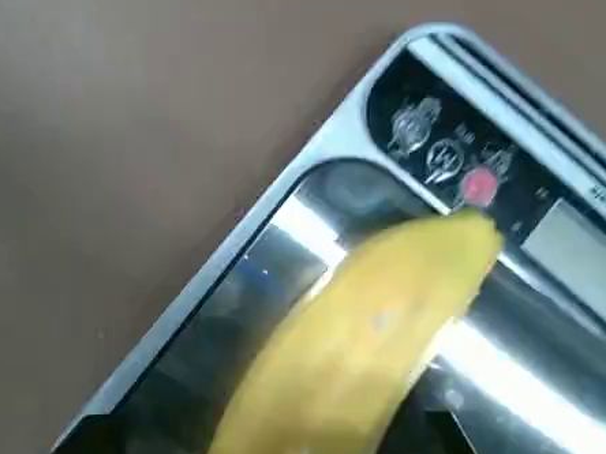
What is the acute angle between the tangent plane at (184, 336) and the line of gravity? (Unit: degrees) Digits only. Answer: 83
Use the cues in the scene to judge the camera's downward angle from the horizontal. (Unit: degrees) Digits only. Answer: 85
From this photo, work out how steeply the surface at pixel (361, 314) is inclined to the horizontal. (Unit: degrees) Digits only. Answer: 9
